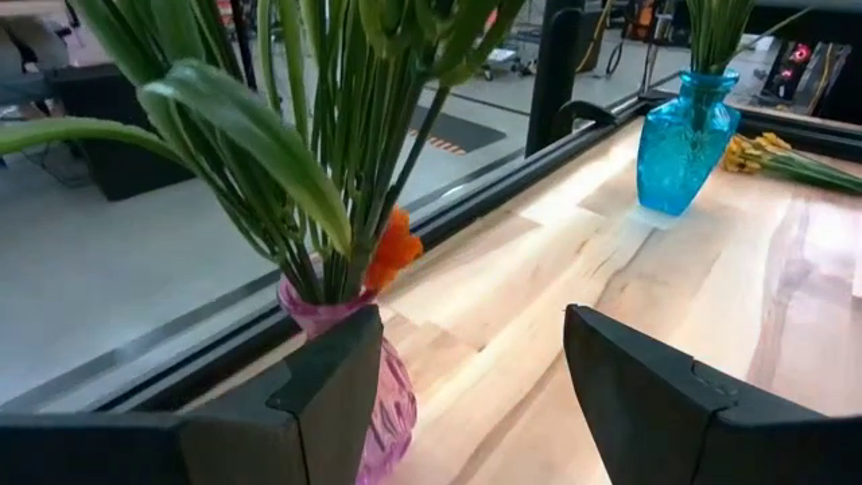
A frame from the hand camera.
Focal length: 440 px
Input: Give me the fingertip distance to the red-orange flower seen at (399, 248). Measure in cm. A rough figure will do. Leave out the unit.
Output: 5
Input: alignment move for the blue vase seen at (690, 127) in cm? A rough figure will do.
Output: right by 21, then up by 2
Input: Report the distance the blue vase seen at (690, 127) lies ahead of the fingertips along the gripper's heading. Measure in cm. A rough figure will do. Leave out the unit.
Output: 29
